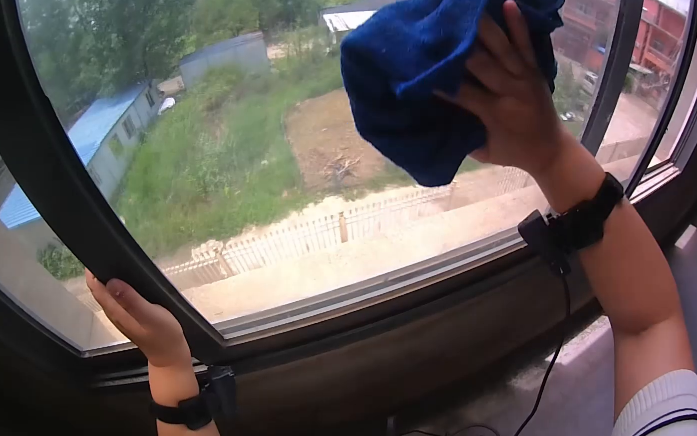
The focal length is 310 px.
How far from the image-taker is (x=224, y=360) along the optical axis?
394 millimetres

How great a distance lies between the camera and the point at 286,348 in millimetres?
410

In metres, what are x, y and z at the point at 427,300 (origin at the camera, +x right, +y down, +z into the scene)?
(0.117, 0.122, 0.437)

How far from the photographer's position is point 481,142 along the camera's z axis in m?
0.21

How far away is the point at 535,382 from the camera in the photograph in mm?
1243

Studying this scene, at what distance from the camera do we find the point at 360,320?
41.8 centimetres

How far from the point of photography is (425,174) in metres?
0.21

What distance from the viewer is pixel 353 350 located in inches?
19.22

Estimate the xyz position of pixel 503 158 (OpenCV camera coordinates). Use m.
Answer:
(0.126, -0.050, 0.226)

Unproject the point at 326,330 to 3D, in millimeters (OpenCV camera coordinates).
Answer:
(-31, 157, 411)

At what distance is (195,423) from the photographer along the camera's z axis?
0.817 ft

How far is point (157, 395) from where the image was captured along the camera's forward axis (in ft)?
0.81
